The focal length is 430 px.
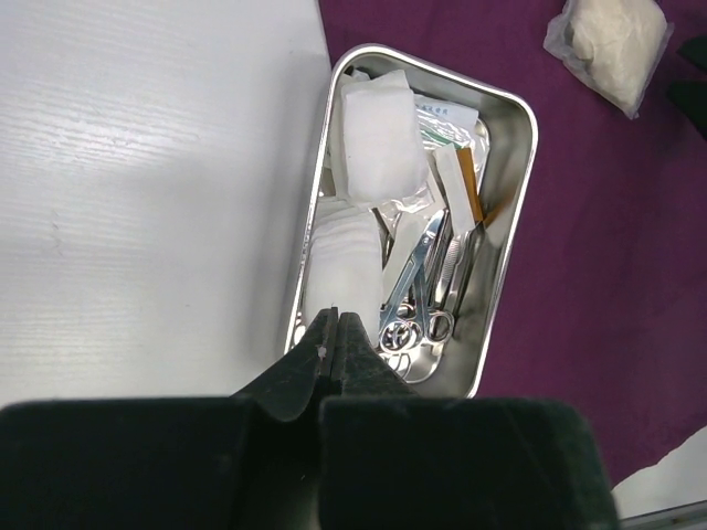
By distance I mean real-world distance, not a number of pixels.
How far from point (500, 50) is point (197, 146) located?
0.239 metres

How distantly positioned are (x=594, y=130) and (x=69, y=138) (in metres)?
0.404

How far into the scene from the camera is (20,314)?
0.247m

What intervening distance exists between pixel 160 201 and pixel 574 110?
341 mm

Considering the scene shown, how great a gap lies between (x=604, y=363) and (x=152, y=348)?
435mm

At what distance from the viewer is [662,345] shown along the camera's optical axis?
0.488 metres

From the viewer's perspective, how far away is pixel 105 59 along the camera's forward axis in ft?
0.779

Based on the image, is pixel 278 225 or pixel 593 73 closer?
pixel 278 225

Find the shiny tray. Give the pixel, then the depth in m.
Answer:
[519,199], 0.311 m

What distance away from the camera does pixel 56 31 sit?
0.744ft

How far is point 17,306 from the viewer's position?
0.806 feet

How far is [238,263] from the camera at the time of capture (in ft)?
0.949

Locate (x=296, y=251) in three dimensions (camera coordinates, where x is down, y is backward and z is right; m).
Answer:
(-0.014, -0.300, -0.042)

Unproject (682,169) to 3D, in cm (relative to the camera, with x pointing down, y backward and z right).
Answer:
(-10.5, -43.9, 33.5)

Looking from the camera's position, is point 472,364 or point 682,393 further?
point 682,393

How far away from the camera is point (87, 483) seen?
0.099 ft

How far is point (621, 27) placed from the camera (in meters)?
0.337

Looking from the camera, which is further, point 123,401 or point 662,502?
point 662,502
